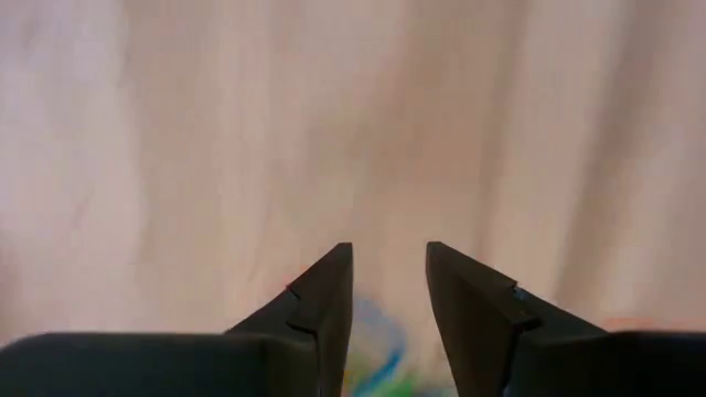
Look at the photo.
Distance of the surface at (132, 196) relative to the surface at (357, 335)?
Taking depth into account, the surface at (357, 335) and the surface at (132, 196) are 15.3 cm apart.

i need the depth for the surface at (672, 292)
From the lens, the surface at (672, 292) is about 18.9 cm away.

how far is the surface at (297, 269) from the surface at (168, 204) in real life
The distance from the surface at (168, 204) to the surface at (297, 269) is 8.1 cm.

Measure how far the surface at (50, 105) and the surface at (672, 292) are from each other.
The surface at (672, 292) lies at a distance from the surface at (50, 105) of about 34.8 cm.

How far is the surface at (132, 196) from where the picture was taken?
The surface at (132, 196) has a depth from the camera of 20.1 cm.

What's the distance to the surface at (50, 105) from the camera position?
Seen from the camera, the surface at (50, 105) lies at a depth of 19.0 cm.

I need to know if the surface at (168, 204) is closer than 10 cm to the camera. True or false?
False.

Please report the distance between the lens and the surface at (357, 335).
From where the picture was taken, the surface at (357, 335) is about 21.4 cm away.

